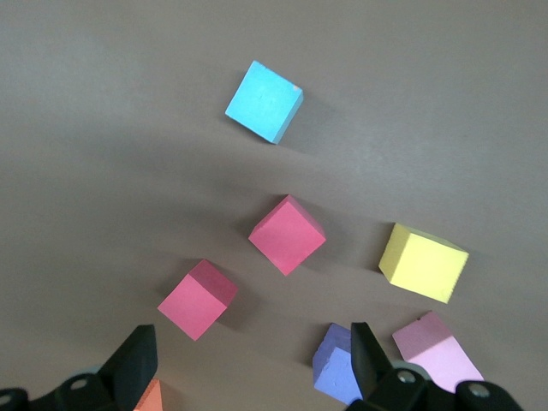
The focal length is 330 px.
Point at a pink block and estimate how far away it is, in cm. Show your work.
Position in the image: (204, 293)
Endpoints: (176, 324), (221, 274)
Size in the image = sqrt((221 - 176)^2 + (324 - 274)^2) = 67 px
Physical size: about 7.8 cm
Depth = focal length * physical size / size in the image = 330 * 7.8 / 67 = 38.4 cm
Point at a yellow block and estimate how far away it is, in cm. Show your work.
Position in the image: (421, 263)
Endpoints: (385, 250), (458, 276)
Size in the image = sqrt((458 - 385)^2 + (276 - 250)^2) = 77 px
Physical size: about 8.1 cm
Depth = focal length * physical size / size in the image = 330 * 8.1 / 77 = 34.7 cm
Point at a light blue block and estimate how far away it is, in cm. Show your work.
Position in the image: (265, 103)
Endpoints: (250, 129), (280, 76)
Size in the image = sqrt((280 - 250)^2 + (129 - 76)^2) = 61 px
Physical size: about 6.1 cm
Depth = focal length * physical size / size in the image = 330 * 6.1 / 61 = 33.0 cm
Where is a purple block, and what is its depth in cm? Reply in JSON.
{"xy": [426, 344], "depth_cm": 36.3}
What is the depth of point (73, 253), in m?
0.444
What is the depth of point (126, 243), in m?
0.435
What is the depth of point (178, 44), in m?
0.391
